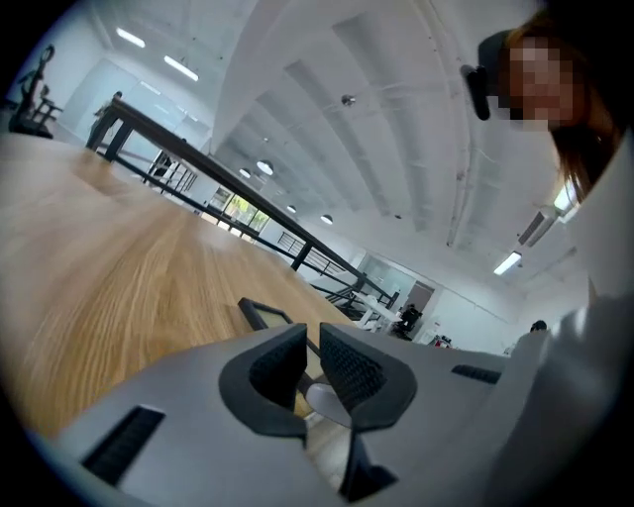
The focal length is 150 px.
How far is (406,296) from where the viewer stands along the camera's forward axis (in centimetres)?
505.2

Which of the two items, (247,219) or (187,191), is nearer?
(187,191)

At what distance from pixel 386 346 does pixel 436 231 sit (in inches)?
214.51

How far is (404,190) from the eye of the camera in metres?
3.479

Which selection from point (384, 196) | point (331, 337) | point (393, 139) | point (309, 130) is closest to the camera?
point (331, 337)

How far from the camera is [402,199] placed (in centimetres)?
382.9

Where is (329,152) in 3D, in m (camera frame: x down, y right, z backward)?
(-2.662, 0.376, -3.605)

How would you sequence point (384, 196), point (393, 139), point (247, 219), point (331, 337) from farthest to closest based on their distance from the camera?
point (247, 219) → point (384, 196) → point (393, 139) → point (331, 337)

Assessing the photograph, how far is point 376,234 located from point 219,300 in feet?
18.945

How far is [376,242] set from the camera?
5.397 metres

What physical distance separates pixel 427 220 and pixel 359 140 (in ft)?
9.895

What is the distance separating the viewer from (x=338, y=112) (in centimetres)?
241.8

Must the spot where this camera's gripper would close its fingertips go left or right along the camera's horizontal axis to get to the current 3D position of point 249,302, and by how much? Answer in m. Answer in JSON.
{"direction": "left", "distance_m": 0.117}

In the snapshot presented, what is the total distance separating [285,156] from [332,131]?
1.979m

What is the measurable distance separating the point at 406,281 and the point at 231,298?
246.25 inches

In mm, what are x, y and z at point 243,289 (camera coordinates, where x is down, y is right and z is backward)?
(82, -152, -296)

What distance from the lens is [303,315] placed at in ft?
1.177

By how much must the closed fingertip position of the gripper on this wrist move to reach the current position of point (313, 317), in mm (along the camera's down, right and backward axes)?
(125, -13, -275)

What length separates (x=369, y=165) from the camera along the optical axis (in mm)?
3422

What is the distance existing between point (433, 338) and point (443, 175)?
410.1 centimetres

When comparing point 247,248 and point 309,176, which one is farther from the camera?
point 309,176

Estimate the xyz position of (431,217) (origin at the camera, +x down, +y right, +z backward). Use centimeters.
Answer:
(-96.7, 330.9, -363.0)

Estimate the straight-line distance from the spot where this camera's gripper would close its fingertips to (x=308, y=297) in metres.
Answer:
0.433

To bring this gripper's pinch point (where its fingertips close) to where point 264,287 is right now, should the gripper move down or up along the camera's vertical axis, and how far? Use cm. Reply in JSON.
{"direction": "down", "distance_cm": 4.1}

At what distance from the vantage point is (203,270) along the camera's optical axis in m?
0.254

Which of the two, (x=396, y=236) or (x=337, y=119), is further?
(x=396, y=236)

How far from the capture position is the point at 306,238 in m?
1.173
